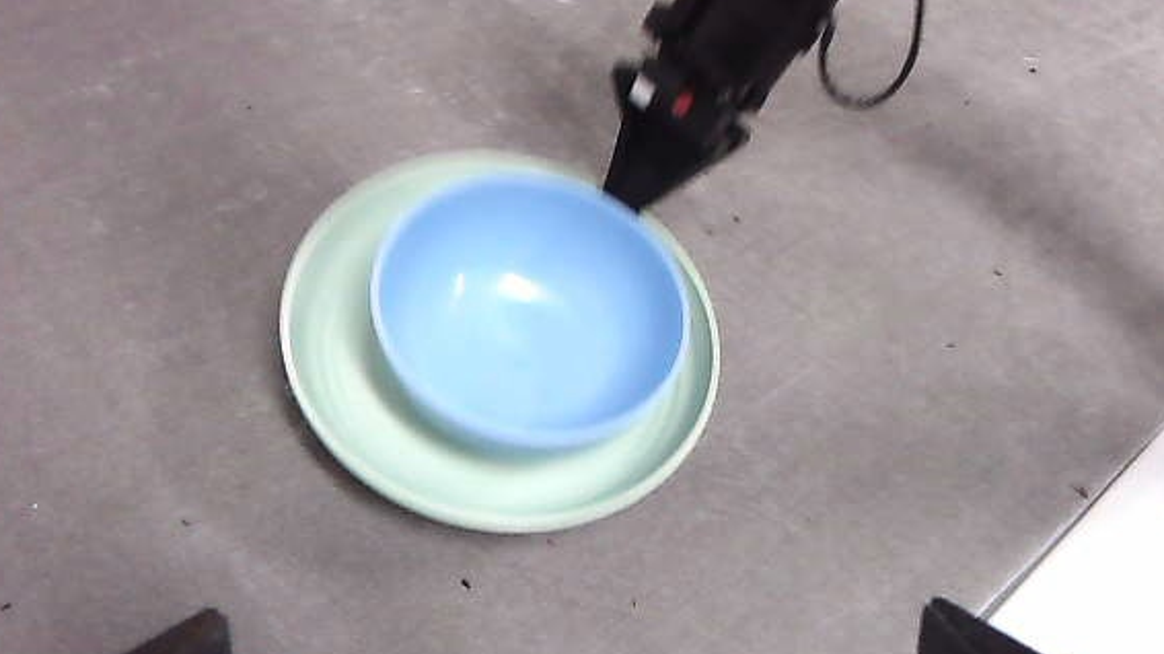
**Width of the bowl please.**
Approx. 147 millimetres.

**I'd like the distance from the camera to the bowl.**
Approx. 478 millimetres.

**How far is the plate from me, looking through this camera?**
Approx. 439 millimetres.

